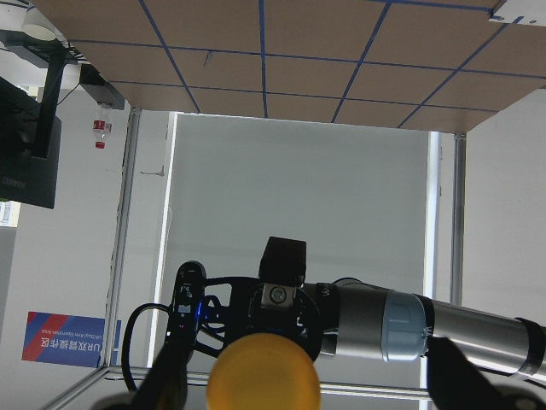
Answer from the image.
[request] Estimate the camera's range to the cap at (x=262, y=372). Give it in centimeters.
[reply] ~26.6 centimeters
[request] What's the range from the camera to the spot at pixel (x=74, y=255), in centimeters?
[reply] ~244.2 centimeters
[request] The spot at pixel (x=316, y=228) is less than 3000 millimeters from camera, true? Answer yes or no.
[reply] Yes
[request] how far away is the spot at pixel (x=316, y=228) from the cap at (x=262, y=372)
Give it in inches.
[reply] ~86.5 inches
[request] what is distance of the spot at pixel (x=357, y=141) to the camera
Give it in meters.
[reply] ~2.481 meters
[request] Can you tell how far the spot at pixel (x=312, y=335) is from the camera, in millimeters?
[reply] ~334 millimeters
